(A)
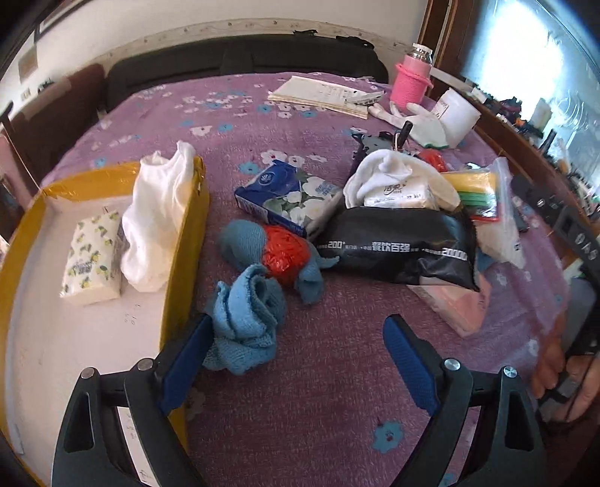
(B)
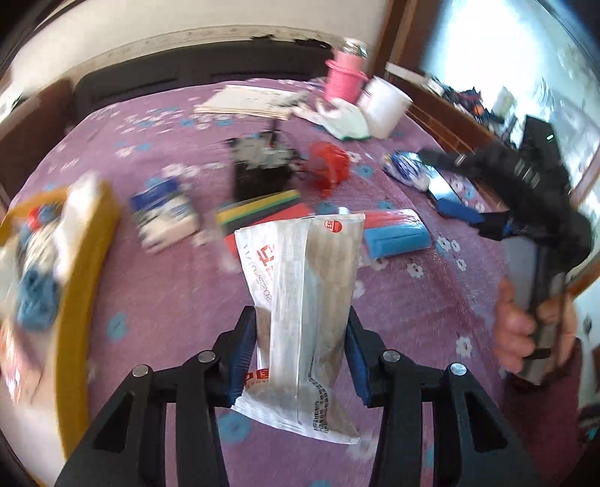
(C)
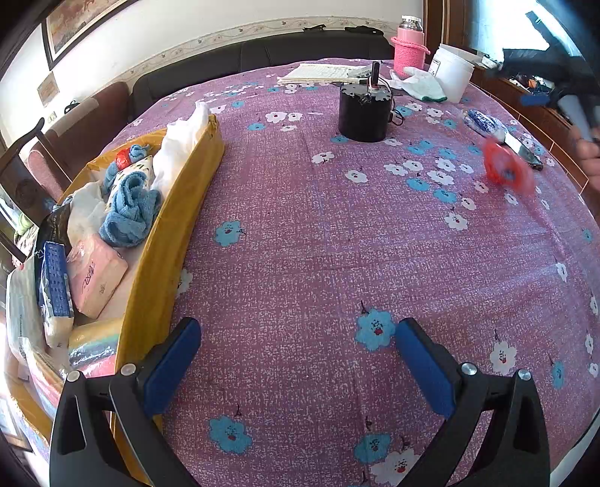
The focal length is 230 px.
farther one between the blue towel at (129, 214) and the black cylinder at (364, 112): the black cylinder
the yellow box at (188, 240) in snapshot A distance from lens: 127 mm
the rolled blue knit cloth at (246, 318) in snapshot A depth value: 96 mm
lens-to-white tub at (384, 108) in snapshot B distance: 330 mm
